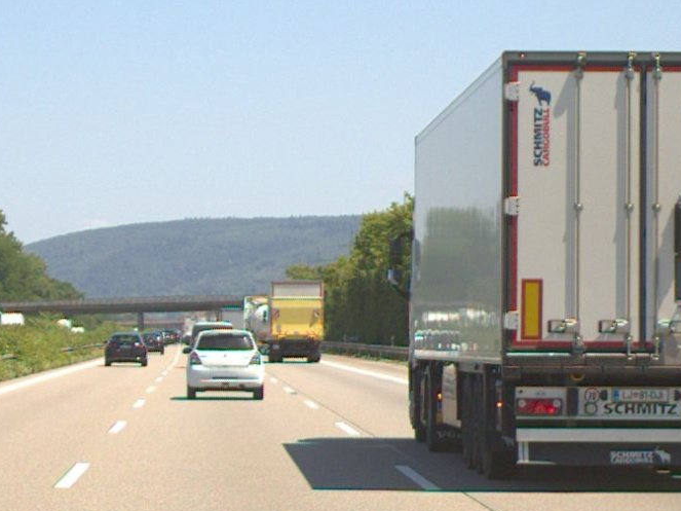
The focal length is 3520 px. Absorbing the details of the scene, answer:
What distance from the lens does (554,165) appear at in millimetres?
31054

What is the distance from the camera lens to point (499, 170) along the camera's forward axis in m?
37.2

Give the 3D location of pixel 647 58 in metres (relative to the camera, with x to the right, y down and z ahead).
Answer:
(2.74, -1.74, 31.54)

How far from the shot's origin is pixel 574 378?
33804 mm

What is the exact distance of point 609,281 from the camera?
31471 mm

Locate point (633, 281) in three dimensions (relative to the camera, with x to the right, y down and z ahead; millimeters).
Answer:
(2611, 233, 31480)

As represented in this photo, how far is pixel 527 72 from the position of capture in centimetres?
3369

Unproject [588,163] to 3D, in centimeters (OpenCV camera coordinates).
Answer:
(221, -81, 3151)

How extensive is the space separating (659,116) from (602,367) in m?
2.28

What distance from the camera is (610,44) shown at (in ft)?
103

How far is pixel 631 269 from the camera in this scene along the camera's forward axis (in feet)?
103

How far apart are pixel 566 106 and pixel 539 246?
280 centimetres

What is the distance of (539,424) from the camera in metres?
33.9

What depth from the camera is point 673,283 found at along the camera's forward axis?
31.5 meters
